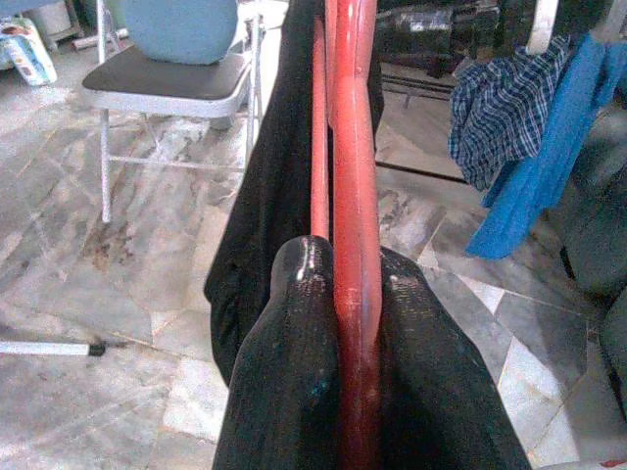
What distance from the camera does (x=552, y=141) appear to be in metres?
0.825

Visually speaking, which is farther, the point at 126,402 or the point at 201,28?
the point at 201,28

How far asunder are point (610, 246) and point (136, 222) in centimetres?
128.6

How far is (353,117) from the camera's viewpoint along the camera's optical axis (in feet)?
0.271

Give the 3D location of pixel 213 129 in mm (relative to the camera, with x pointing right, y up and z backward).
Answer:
(-408, 398, -1559)

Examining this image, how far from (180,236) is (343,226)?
44.98 inches

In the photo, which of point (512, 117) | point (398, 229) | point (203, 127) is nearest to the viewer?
point (512, 117)

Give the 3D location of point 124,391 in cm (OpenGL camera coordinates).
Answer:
(-40.8, -33.5, -84.3)

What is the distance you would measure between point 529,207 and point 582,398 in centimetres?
47.0

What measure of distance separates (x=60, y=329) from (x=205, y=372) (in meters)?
0.359

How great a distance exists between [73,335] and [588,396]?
3.985ft

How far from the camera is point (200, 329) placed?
947mm

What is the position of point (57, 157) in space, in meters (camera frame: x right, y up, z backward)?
(-0.878, 0.253, -1.348)

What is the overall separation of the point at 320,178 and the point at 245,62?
42.50 inches

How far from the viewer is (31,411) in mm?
804

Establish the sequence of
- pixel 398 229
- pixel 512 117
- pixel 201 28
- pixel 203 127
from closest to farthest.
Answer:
pixel 512 117 → pixel 201 28 → pixel 398 229 → pixel 203 127

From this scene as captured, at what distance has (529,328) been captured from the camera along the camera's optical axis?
1.073 m

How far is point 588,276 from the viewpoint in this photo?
1115 millimetres

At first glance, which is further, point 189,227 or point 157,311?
point 189,227

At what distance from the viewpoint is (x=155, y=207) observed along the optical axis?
122.1 centimetres

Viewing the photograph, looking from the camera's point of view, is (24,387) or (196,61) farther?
(196,61)

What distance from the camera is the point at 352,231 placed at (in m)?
0.072

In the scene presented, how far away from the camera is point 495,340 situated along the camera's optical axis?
103.5cm
